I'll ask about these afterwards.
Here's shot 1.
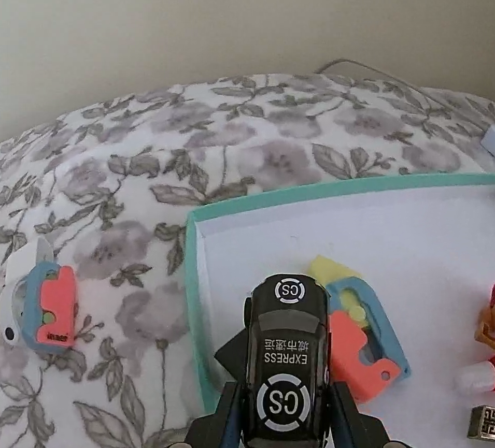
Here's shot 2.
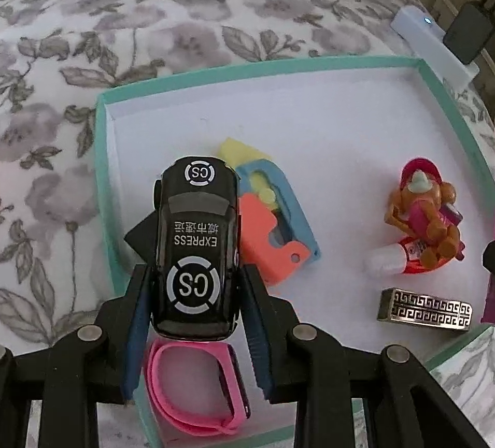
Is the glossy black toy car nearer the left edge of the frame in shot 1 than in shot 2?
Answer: no
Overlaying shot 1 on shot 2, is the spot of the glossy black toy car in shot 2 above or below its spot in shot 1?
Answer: above
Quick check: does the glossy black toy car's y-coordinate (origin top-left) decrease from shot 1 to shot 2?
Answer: yes
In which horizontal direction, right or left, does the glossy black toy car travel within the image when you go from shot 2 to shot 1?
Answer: right
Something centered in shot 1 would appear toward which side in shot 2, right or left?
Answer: left
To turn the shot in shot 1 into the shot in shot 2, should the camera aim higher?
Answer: no
